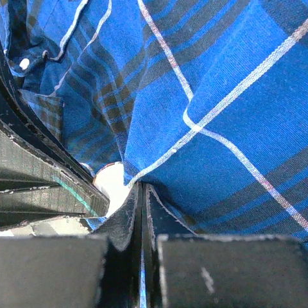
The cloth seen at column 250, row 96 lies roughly 8.1 cm from the fingertips.
